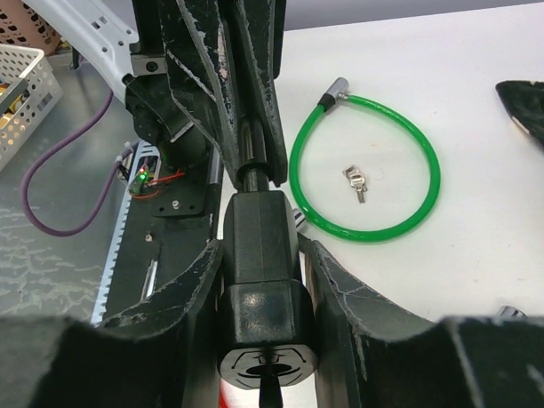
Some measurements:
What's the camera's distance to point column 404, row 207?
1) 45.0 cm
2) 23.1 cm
1
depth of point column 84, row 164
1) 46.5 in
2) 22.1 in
2
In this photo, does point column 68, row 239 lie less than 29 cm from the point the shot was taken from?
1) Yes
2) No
2
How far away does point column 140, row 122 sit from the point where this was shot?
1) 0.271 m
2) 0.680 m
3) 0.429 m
3
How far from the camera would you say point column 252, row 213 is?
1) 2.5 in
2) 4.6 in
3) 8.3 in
2
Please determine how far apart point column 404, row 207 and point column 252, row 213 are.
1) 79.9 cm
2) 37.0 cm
2
